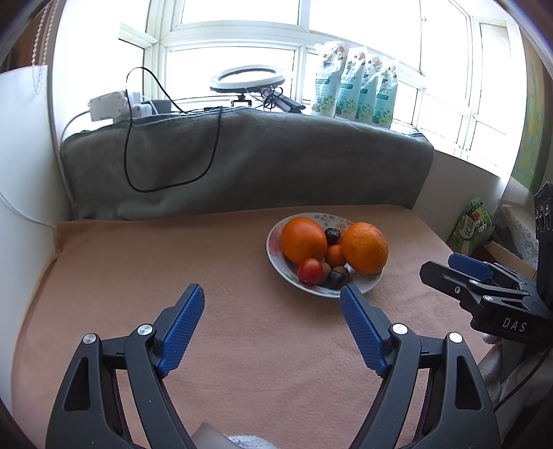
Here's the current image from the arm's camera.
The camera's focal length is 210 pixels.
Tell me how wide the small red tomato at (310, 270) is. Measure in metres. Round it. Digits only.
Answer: 0.03
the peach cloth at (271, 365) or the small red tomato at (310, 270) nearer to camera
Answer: peach cloth
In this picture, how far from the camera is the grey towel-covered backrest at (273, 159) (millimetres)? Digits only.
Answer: 332
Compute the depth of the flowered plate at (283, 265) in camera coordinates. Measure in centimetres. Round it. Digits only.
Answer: 28
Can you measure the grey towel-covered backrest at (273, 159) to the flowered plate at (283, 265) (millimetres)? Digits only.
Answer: 170
